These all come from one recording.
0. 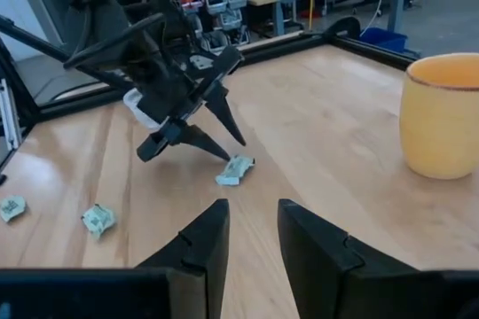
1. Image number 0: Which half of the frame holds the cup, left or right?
right
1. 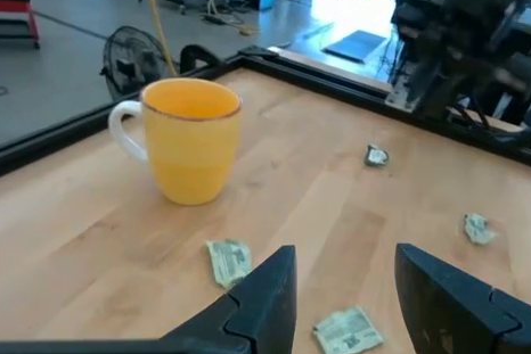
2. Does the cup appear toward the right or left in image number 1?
left
